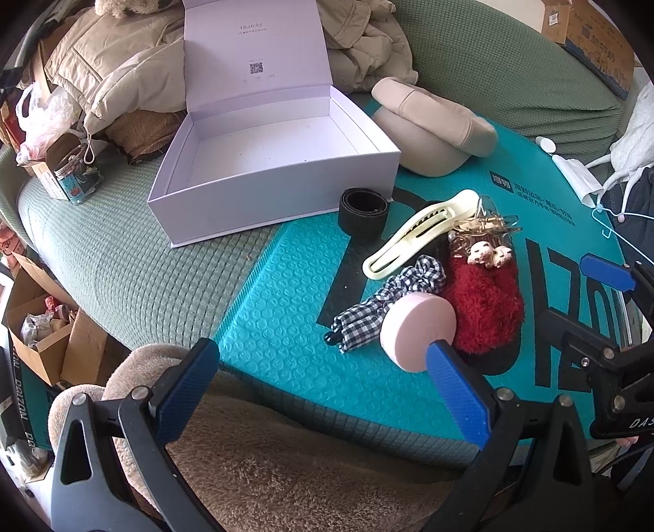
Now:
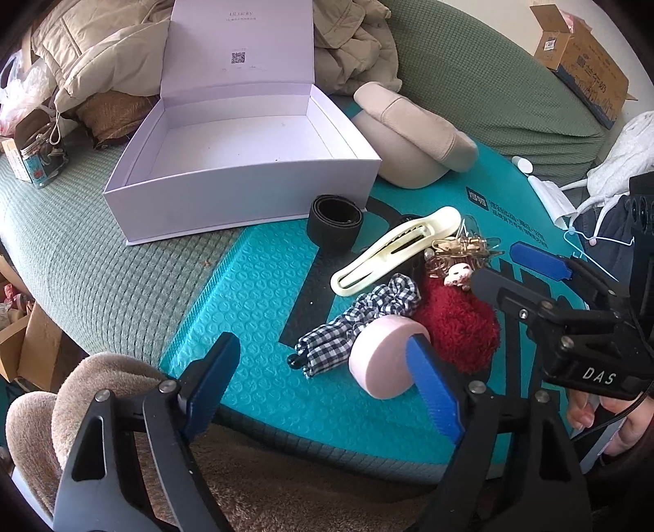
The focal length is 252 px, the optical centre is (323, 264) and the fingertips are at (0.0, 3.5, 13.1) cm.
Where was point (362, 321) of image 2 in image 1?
[391, 299]
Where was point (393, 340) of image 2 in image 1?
[419, 314]
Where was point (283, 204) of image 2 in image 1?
[314, 200]
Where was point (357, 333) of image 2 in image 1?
[387, 310]
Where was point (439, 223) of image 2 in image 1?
[459, 206]
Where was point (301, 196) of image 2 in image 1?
[331, 191]
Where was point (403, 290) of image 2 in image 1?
[429, 270]
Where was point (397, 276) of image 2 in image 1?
[423, 257]
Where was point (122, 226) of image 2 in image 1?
[166, 230]
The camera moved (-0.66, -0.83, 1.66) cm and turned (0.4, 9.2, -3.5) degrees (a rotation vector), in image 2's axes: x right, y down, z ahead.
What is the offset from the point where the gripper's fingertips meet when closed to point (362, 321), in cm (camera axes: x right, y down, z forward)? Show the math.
Same point in image 1: (391, 299)
Lens distortion: small
Corrected for the turn = (391, 299) rotated by (-0.4, -9.2, 3.5) degrees = (347, 303)
Disparity in y = 303 - 321 = -18 px
Pixels from centre = 303 - 264 = 39 px
Depth = (focal length × move down - pixels from centre × move ahead) / disparity = (252 × (-0.83) - 39 × 1.66) / (-18) = (-209.16 - 64.74) / (-18) = -273.9 / (-18) = 15.2 cm
Right of the camera = (x - centre x) × depth / focal length = (362 - 323) × 15.2 / 252 = 2.4 cm
Down from the camera = (y - centre y) × depth / focal length = (321 - 264) × 15.2 / 252 = 3.4 cm
From the fingertips = (right, down, depth) - fingertips = (2.4, 3.4, 15.2) - (0.0, 3.5, 13.1) = (2.4, -0.1, 2.1) cm
Between the fingers? no
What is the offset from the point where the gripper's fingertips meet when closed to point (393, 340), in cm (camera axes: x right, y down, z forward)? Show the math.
Same point in image 1: (419, 314)
Lens distortion: small
Corrected for the turn = (419, 314) rotated by (-0.4, -9.2, 3.5) degrees = (372, 318)
Disparity in y = 318 - 340 = -22 px
Pixels from centre = 318 - 264 = 54 px
Depth = (focal length × move down - pixels from centre × move ahead) / disparity = (252 × (-0.83) - 54 × 1.66) / (-22) = (-209.16 - 89.64) / (-22) = -298.8 / (-22) = 13.6 cm
Right of the camera ≈ 4.1 cm
Down from the camera ≈ 4.4 cm
From the fingertips = (right, down, depth) - fingertips = (4.1, 4.4, 13.6) - (0.0, 3.5, 13.1) = (4.1, 0.9, 0.5) cm
Between the fingers? maybe
